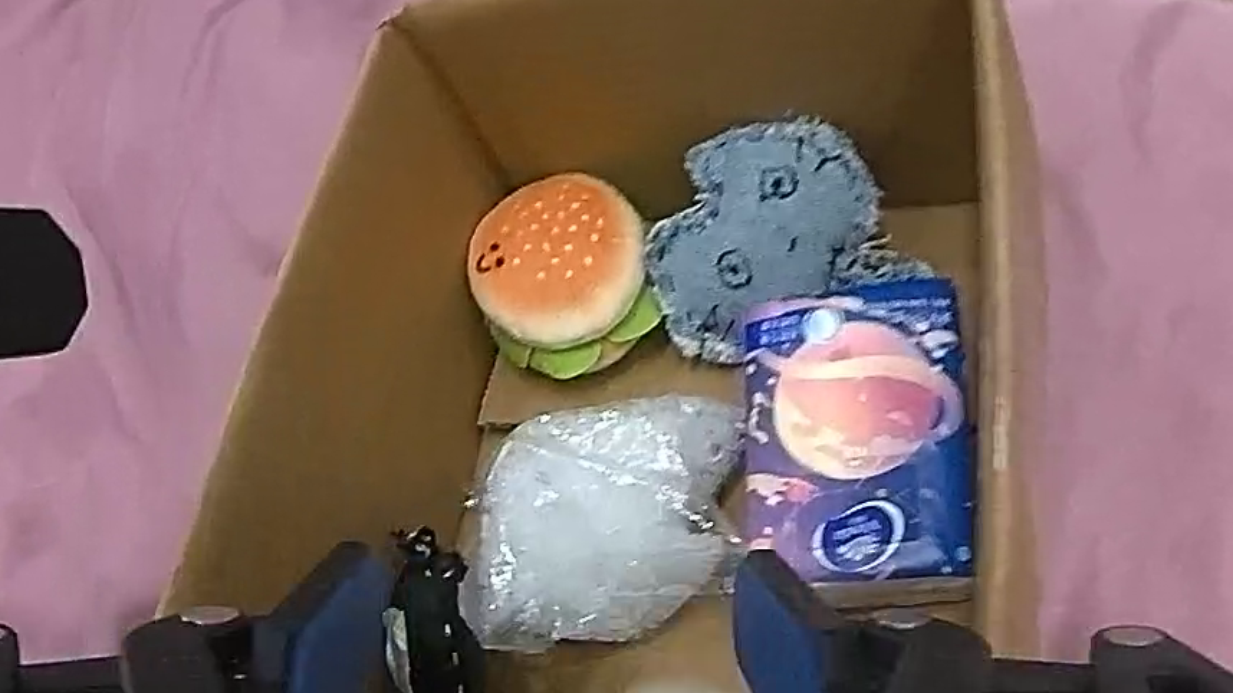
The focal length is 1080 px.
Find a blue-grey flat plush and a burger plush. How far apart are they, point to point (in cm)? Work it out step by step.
Blue-grey flat plush: pixel (760, 232), depth ≈ 26.9 cm
Burger plush: pixel (559, 271), depth ≈ 28.5 cm
Offset across the image ≈ 5.2 cm
Depth offset = 28.5 - 26.9 = 1.6 cm
Distance = √(offset across the image² + depth offset²) = √(5.2² + 1.6²) = 5.4 cm
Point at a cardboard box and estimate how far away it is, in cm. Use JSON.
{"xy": [1005, 168], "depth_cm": 18.3}
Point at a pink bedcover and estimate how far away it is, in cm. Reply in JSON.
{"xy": [62, 138], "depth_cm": 43.4}
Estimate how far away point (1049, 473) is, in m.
0.251
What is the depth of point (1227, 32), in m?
0.294
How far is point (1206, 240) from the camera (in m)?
0.268
